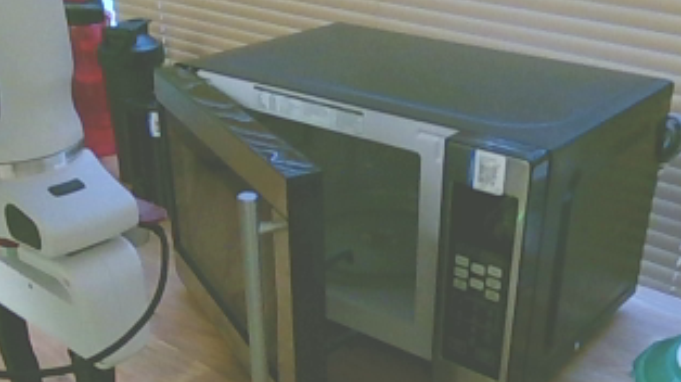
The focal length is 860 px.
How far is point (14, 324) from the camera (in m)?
0.633
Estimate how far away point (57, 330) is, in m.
0.556
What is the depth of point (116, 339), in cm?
52.8
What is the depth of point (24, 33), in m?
0.476
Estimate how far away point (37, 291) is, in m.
0.555
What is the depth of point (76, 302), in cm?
52.4
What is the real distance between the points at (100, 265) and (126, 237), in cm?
2.8
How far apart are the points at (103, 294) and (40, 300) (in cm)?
7.0
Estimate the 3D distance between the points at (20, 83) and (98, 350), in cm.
16.1
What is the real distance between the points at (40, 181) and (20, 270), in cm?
7.6
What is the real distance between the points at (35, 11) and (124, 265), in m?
0.150
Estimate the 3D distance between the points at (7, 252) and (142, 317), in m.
0.110
